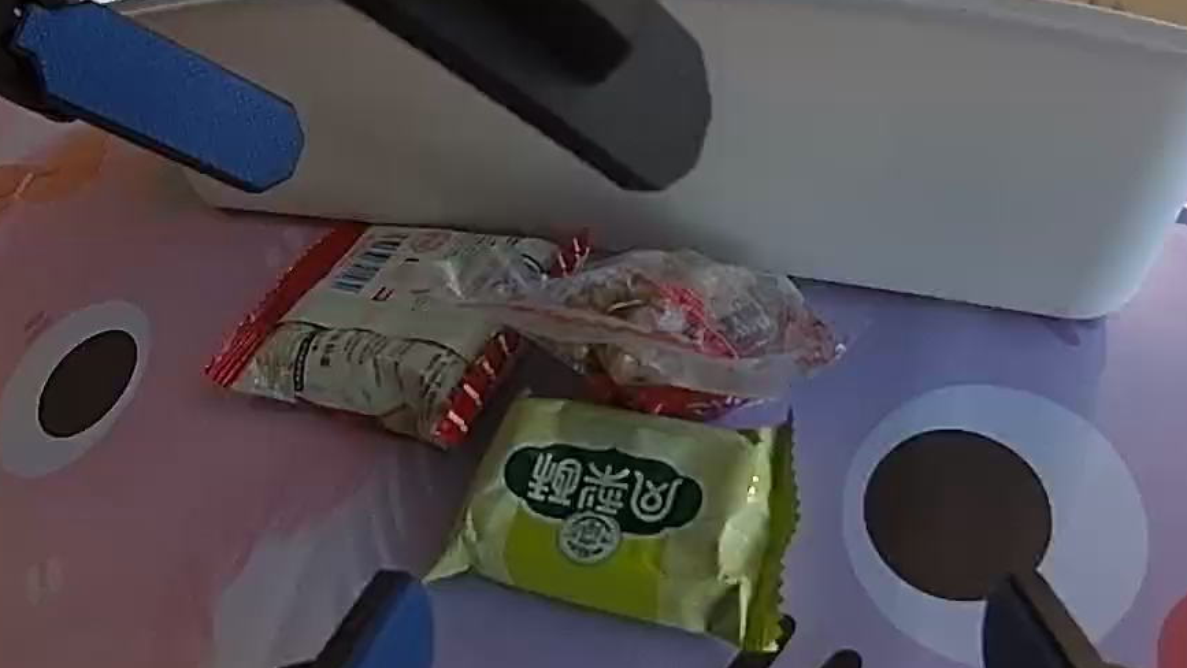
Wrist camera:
To get the green packet onto the white bin at [1004, 138], is the required image direction down or up?
Up.

Looking at the picture, would you say the white bin at [1004, 138] is left or right of the green packet?
Right.

Is a finger opening of 0.02 meters wide enough for the green packet?
No.

